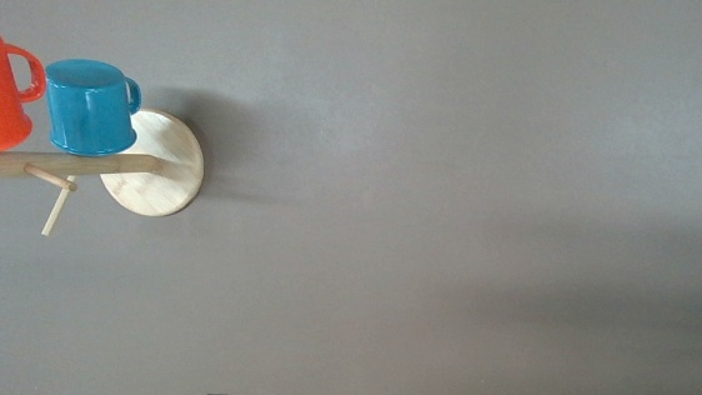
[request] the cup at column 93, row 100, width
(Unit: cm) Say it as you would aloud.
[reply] Eight centimetres.
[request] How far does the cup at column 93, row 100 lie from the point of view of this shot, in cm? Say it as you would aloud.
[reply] Forty-four centimetres.
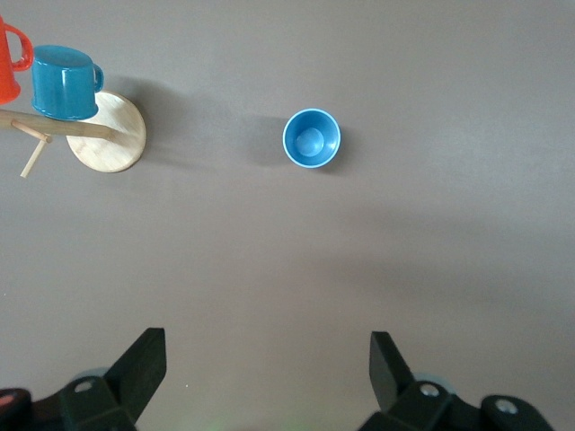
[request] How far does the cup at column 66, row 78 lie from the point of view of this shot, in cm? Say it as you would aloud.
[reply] Forty-one centimetres.
